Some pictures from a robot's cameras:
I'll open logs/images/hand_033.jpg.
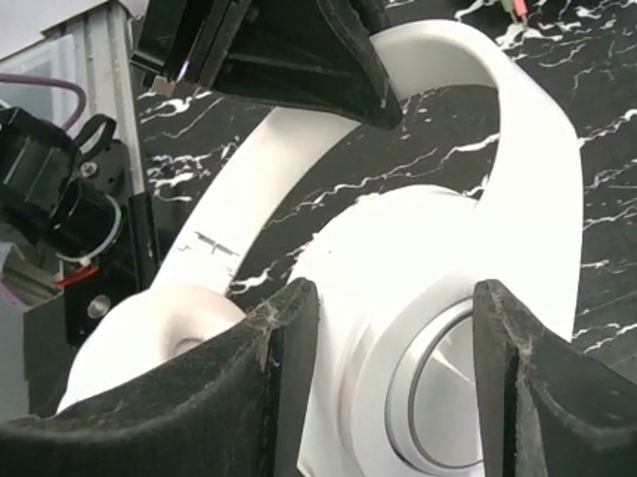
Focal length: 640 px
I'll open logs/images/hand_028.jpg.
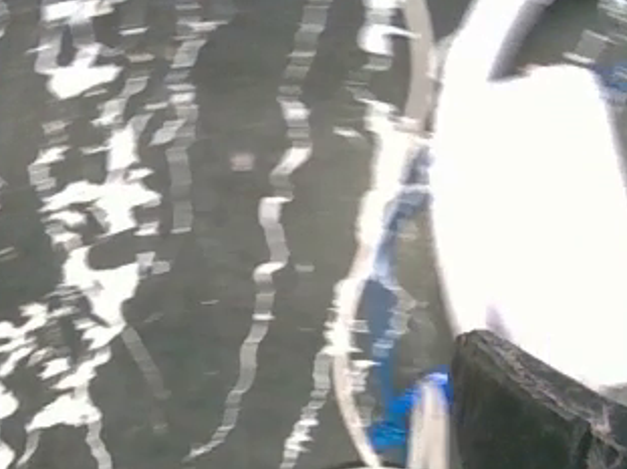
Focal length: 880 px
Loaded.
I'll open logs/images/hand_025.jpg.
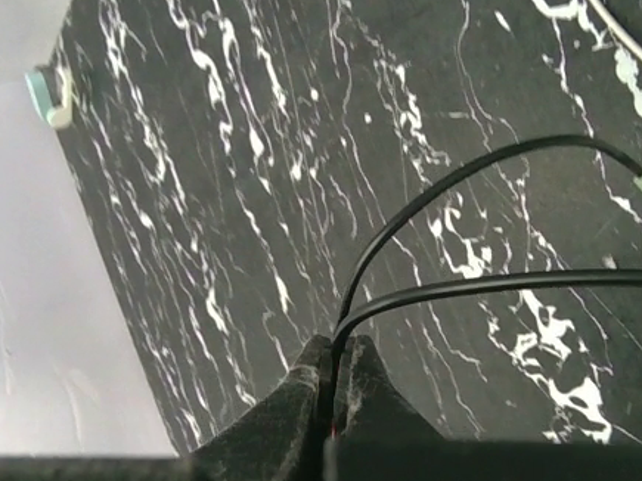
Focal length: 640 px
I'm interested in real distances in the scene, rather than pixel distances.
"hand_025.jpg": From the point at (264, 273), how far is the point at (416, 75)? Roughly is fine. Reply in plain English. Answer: Around 22 cm, point to point.
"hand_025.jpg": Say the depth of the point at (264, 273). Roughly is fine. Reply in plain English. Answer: The point at (264, 273) sits about 49 cm away.
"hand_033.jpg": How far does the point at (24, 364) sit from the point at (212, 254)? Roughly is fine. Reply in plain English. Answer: That's roughly 36 cm.
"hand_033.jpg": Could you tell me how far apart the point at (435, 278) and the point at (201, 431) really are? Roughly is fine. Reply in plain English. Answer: About 8 cm, straight-line.
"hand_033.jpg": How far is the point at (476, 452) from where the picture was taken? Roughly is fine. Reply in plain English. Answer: It's roughly 16 cm from the lens.
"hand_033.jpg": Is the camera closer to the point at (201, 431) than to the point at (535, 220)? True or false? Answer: true
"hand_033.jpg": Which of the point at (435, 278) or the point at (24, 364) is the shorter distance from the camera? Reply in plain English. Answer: The point at (435, 278) is closer.
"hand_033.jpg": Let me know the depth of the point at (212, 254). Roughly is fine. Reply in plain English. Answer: Its depth is about 29 cm.
